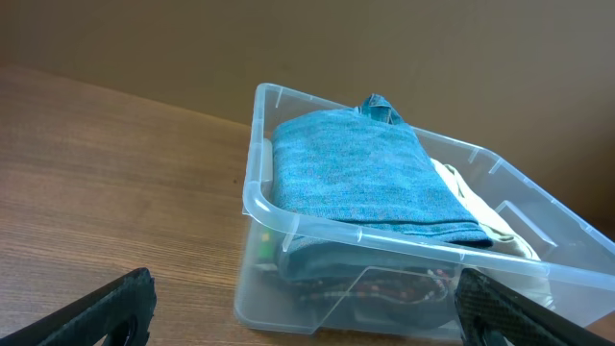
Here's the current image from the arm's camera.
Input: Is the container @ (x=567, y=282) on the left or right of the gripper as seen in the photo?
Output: right
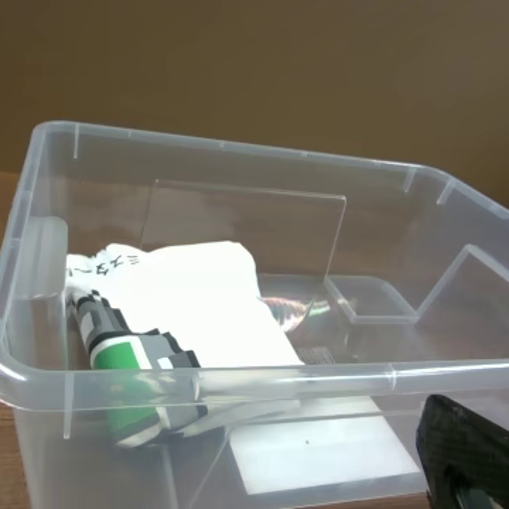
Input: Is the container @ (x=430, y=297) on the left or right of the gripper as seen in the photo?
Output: right
